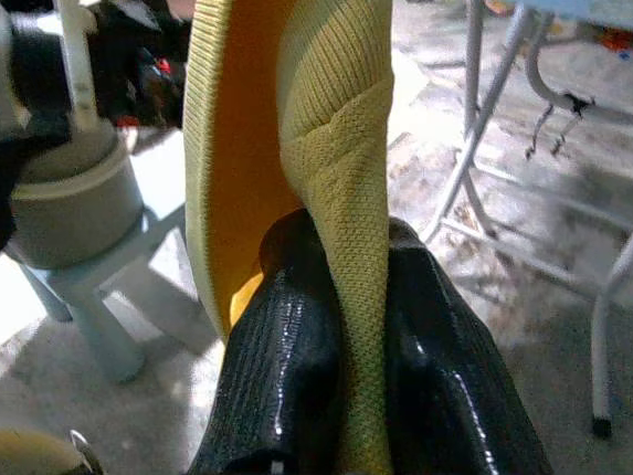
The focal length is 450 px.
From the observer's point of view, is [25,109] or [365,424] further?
[25,109]

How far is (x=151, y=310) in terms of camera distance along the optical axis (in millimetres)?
945

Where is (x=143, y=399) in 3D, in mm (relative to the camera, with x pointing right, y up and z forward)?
(-325, -303, 836)

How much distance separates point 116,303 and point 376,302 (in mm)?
1010

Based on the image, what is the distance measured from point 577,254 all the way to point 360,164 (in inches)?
42.50

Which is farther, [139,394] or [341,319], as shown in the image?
[139,394]

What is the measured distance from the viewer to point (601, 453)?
0.74 metres

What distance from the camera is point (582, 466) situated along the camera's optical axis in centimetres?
73.1

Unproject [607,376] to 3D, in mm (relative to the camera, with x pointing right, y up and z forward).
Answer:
(495, -236, 768)

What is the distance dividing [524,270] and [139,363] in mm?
813

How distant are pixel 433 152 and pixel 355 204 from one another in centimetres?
124.0

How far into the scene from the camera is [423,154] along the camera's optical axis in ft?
4.06

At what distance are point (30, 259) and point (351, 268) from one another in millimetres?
741

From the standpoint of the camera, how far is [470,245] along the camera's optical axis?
101.5 cm

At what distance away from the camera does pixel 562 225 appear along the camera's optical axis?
103.7cm

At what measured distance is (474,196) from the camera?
3.651 feet

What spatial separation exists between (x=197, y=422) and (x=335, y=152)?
2.793ft

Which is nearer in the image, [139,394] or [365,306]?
[365,306]

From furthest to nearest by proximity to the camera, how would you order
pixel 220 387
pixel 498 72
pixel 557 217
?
pixel 557 217 → pixel 498 72 → pixel 220 387

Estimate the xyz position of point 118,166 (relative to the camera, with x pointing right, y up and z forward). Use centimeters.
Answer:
(-29.1, 10.5, 64.7)

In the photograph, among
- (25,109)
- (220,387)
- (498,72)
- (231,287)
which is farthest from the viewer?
(498,72)

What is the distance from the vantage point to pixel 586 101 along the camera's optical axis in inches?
29.10

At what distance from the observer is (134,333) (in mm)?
914
